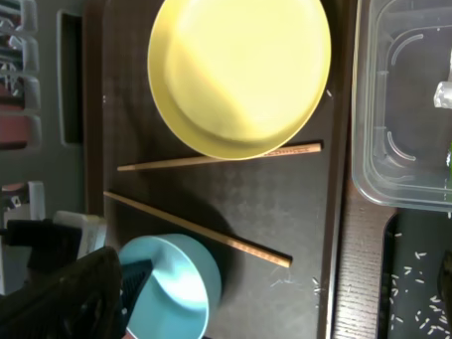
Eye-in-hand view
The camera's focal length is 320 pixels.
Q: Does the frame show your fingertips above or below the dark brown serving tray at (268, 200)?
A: below
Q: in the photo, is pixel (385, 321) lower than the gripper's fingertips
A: yes
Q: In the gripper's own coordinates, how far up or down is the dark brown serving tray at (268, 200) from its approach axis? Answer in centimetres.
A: down: 9.7
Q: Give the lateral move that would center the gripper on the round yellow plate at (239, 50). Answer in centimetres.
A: left: 3.6
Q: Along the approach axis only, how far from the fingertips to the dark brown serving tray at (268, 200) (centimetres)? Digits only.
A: 19.9
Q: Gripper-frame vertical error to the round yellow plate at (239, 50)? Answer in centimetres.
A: up: 3.7
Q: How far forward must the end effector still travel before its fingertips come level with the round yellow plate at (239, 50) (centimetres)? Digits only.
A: 25.2
